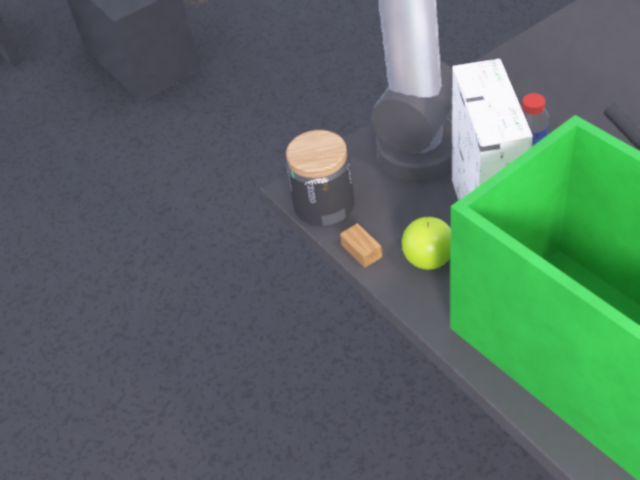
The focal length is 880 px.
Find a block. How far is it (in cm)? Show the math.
Pixel: (361, 245)
Edges: (346, 231), (375, 260)
Size in pixels = √((375 - 346)² + (260 - 231)²) = 41 px
True size ≈ 5.7 cm
Depth = focal length × true size / size in pixels = 880 × 5.7 / 41 = 122.3 cm
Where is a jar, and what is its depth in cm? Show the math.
Pixel: (320, 178)
Edges: (314, 131), (325, 225)
Size in pixels = √((325 - 314)² + (225 - 131)²) = 95 px
True size ≈ 13.1 cm
Depth = focal length × true size / size in pixels = 880 × 13.1 / 95 = 121.3 cm
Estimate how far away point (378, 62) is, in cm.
252.3
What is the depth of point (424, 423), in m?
1.743
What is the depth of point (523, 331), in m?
0.956
